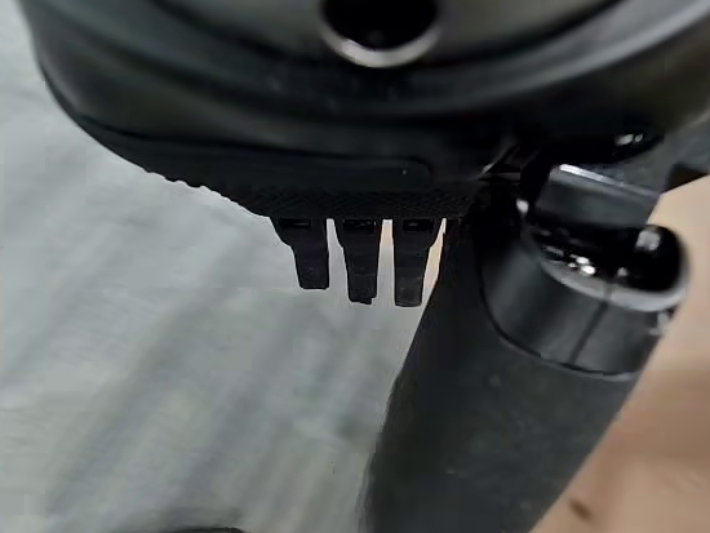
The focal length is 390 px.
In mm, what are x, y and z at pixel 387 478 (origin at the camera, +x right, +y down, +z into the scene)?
(8, 48, 87)

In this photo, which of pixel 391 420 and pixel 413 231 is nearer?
pixel 391 420

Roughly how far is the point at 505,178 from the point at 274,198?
46 millimetres

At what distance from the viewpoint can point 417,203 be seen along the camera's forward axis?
0.078m

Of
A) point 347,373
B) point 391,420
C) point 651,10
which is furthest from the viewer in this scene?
point 347,373

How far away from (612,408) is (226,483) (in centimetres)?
60.4

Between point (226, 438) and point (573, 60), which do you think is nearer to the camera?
point (573, 60)

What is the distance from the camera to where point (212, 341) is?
1.930 feet

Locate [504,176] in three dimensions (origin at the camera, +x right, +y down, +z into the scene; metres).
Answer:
(0.024, -0.015, 0.062)

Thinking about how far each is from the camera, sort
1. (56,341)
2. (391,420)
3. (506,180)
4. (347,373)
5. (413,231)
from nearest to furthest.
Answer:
(506,180), (391,420), (413,231), (56,341), (347,373)

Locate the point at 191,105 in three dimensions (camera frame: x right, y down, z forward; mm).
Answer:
(-21, -21, 54)

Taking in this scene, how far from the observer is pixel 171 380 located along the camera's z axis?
556 millimetres

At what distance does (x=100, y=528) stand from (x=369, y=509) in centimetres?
55.8

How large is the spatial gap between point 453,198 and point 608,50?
35 millimetres

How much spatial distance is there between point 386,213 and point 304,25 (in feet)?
0.140

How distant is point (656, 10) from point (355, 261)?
108 mm

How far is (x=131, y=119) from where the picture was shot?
0.190ft

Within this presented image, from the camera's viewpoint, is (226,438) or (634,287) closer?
(634,287)

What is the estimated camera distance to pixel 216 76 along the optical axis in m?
0.050

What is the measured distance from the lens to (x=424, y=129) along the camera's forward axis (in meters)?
0.052

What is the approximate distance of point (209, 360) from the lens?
1.906ft

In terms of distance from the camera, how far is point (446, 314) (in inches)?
2.64

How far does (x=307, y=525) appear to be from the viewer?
0.571 metres
